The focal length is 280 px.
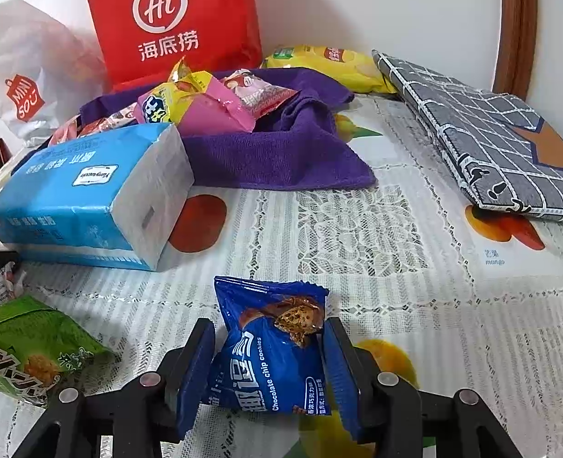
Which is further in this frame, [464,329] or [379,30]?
[379,30]

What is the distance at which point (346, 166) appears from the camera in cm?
19.9

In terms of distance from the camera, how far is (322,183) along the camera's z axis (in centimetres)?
19.6

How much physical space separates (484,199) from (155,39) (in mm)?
419

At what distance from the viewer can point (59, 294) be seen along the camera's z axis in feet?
0.46

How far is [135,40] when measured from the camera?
299 mm

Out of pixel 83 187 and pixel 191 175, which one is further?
pixel 191 175

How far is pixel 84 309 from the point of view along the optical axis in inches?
5.25

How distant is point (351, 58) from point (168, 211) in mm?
352

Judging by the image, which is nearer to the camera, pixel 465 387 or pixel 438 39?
pixel 465 387

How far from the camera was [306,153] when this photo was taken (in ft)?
0.62

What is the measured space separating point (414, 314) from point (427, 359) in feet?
0.08

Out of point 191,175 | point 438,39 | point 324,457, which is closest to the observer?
point 324,457

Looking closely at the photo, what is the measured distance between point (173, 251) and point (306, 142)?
11.2 cm

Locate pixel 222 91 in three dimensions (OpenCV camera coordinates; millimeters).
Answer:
(-53, -128, 235)

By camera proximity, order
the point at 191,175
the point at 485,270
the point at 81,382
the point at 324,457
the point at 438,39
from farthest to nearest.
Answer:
the point at 438,39 > the point at 191,175 > the point at 485,270 > the point at 81,382 > the point at 324,457

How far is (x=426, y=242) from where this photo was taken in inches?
6.17

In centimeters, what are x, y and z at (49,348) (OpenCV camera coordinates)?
(-10.3, 5.1, 8.6)

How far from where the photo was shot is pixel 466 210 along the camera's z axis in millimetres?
172

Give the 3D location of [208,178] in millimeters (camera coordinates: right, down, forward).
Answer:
(-54, -38, 204)

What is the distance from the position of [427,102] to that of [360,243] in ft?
0.57

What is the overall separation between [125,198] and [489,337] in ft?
0.65

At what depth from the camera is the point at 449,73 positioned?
400mm
